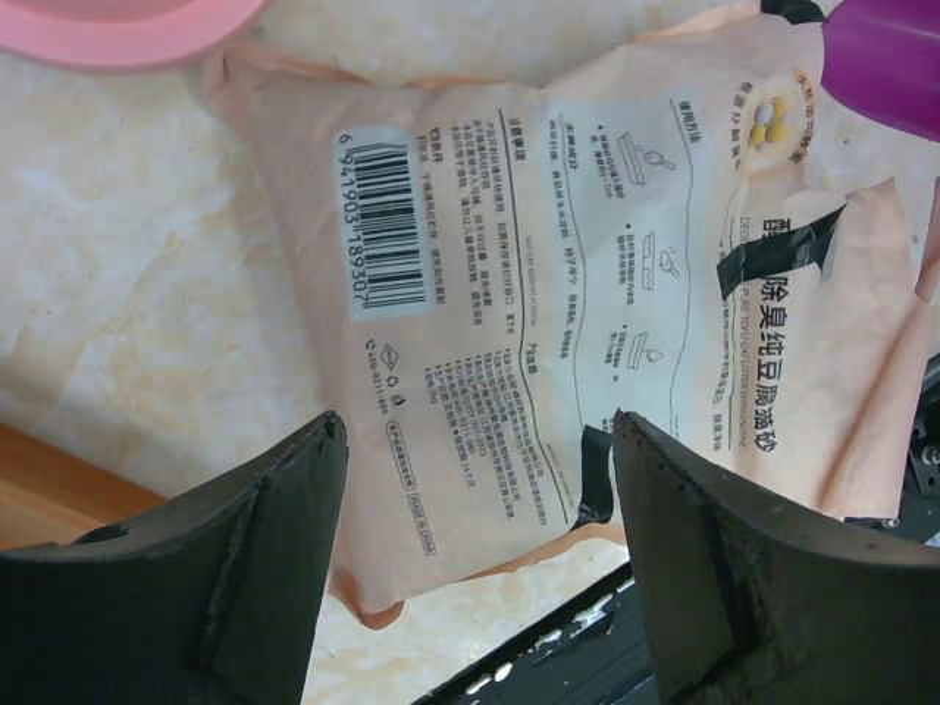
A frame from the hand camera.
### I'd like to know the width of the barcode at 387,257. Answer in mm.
About 28 millimeters across.

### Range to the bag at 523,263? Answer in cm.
22.0 centimeters or so.

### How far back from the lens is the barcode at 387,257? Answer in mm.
Approximately 216 millimeters.

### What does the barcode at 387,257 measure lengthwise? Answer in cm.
Maybe 6.5 centimeters.

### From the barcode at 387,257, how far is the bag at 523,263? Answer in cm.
Roughly 5.2 centimeters.

